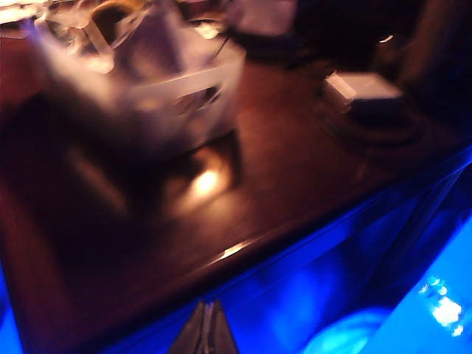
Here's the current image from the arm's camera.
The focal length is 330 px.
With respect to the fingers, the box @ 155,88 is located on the left.
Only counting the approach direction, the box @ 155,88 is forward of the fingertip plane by 216 millimeters.
